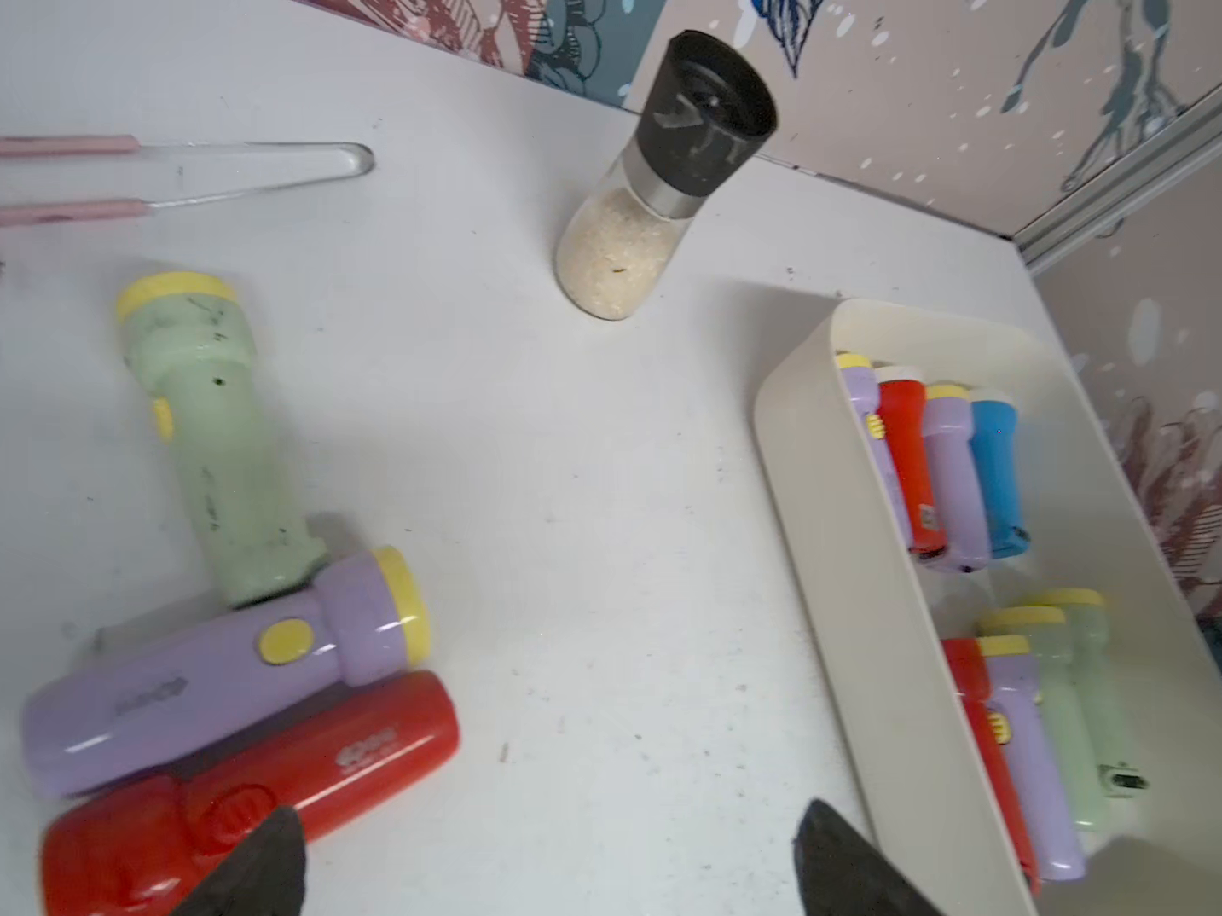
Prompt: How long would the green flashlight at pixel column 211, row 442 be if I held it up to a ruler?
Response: Roughly 4.8 in.

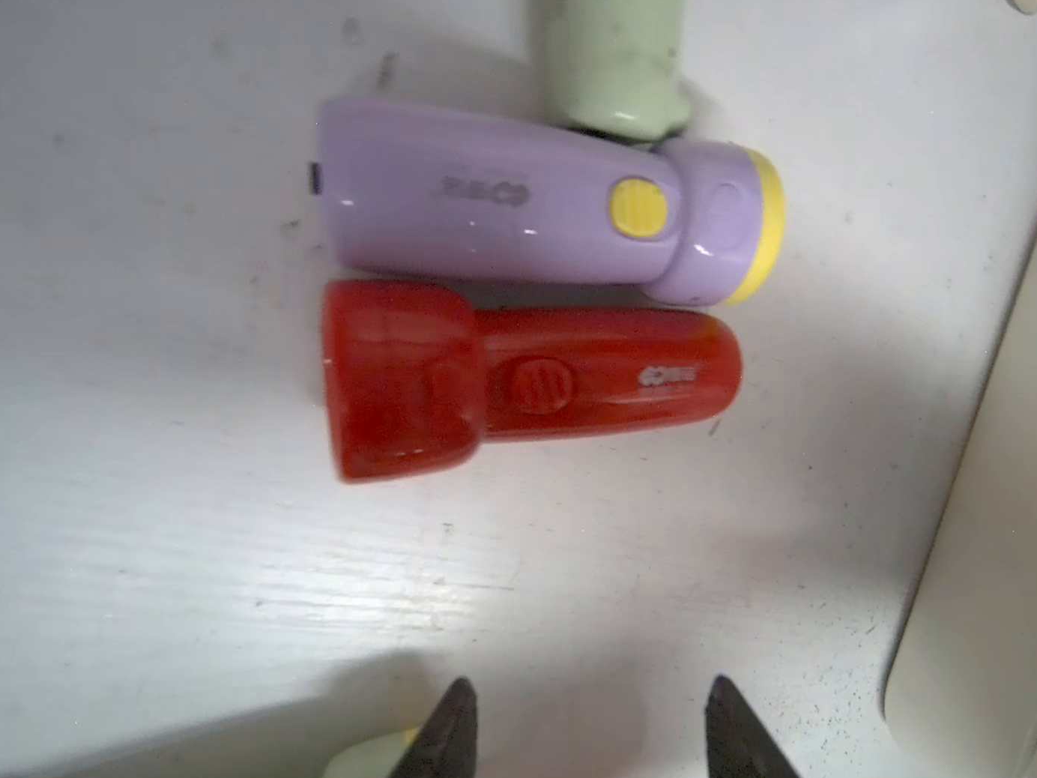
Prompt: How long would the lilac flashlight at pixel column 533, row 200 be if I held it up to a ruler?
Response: Roughly 4.4 in.

